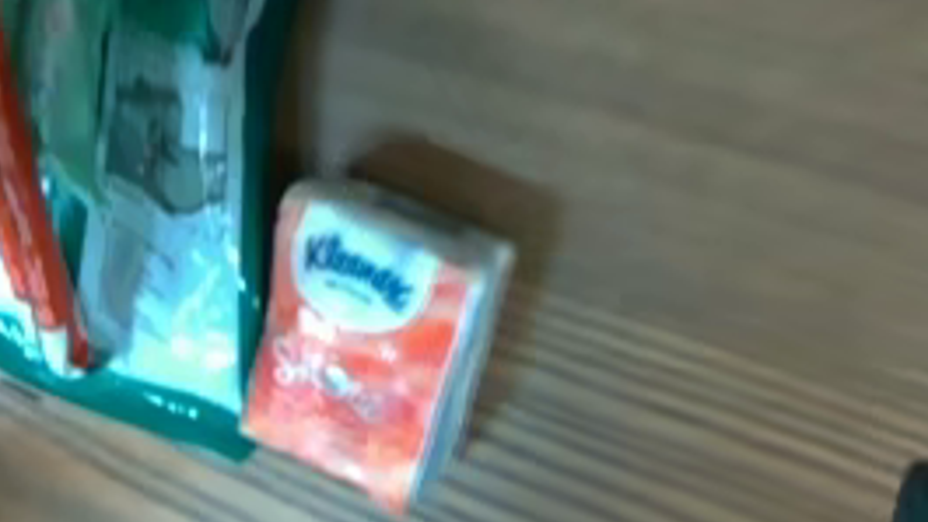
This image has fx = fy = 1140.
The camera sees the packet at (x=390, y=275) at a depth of 0.266 m.
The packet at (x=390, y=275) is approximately 0.052 m in width.
